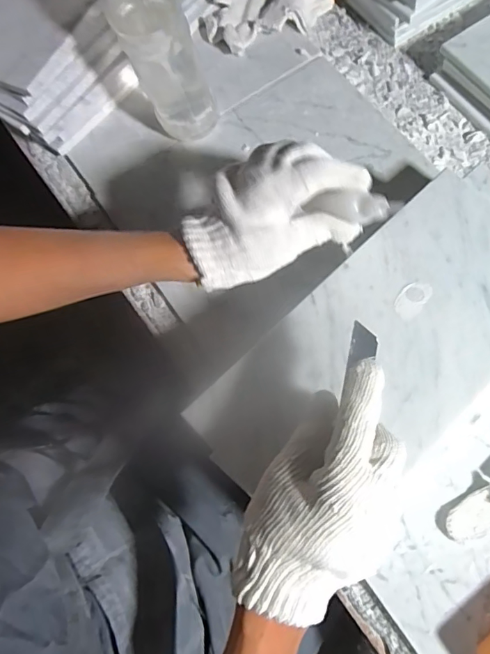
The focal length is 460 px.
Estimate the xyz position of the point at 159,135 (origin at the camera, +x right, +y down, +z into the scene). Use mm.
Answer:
(-88, -215, 544)

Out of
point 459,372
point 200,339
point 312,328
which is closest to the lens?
point 459,372

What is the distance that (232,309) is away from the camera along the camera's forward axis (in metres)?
0.459

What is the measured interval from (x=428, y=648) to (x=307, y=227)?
338mm

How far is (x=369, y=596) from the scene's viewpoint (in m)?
0.374

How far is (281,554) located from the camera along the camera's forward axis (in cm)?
26.8

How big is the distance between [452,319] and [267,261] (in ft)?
0.495

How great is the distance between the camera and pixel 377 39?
0.539 metres

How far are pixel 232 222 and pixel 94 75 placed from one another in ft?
1.006

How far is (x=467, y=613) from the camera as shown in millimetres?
339

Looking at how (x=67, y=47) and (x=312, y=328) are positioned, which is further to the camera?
(x=67, y=47)

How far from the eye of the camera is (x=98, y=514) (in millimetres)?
391

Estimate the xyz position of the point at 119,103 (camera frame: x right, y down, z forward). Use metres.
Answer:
(-0.135, -0.257, 0.567)

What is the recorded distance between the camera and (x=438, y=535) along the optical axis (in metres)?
0.361

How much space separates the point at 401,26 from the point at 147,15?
290mm

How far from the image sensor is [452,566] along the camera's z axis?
353 millimetres

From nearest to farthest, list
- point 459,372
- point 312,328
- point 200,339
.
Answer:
point 459,372 → point 312,328 → point 200,339

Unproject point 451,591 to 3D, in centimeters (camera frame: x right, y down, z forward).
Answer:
(16.6, 20.9, 34.7)

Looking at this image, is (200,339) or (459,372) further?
(200,339)

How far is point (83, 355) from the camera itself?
66.6 centimetres

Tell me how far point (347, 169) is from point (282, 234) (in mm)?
67

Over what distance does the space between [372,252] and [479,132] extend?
0.241 meters
